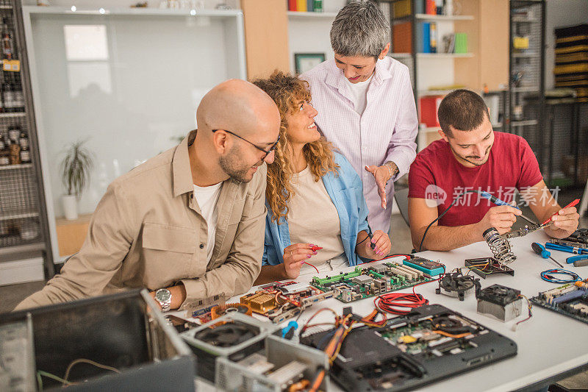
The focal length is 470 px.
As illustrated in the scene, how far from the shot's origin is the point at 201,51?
488cm

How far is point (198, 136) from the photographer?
168 centimetres

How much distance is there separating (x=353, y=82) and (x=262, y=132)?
116 centimetres

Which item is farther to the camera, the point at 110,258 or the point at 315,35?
the point at 315,35

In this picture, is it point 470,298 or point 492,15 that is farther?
point 492,15

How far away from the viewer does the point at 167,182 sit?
1.62m

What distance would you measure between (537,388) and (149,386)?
2.99 ft

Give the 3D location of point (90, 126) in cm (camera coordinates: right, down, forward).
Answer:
(-196, -66, 453)

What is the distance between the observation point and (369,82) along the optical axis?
8.80 ft

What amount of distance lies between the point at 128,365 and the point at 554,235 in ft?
6.14

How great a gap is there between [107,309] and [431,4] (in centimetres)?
568

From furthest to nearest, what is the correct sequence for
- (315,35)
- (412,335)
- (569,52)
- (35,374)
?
(569,52), (315,35), (412,335), (35,374)

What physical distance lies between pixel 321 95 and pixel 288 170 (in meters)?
0.70

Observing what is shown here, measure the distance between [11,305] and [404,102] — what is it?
3.34 metres

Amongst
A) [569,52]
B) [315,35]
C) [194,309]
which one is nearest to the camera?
[194,309]

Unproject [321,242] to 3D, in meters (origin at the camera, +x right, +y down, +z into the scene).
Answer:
(0.13, 0.22, 2.22)

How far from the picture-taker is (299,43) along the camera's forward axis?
5375 millimetres

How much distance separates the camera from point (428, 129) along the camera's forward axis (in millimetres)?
5949

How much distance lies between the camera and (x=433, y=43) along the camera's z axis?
19.1ft

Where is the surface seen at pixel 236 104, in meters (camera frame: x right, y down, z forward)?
(-0.19, -0.30, 1.55)

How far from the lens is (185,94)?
4.85m

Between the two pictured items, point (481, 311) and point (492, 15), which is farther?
point (492, 15)

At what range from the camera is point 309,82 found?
108 inches
